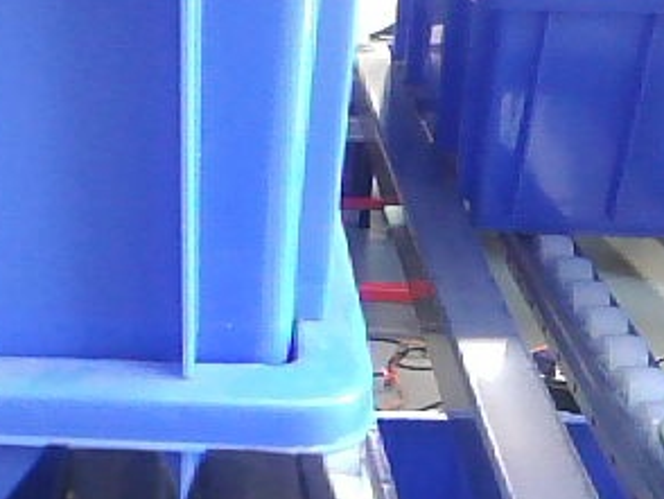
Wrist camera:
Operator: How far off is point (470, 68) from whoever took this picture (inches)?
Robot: 28.1 in
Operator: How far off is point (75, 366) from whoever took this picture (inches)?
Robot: 10.2 in
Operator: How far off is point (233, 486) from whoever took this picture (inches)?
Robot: 4.0 in
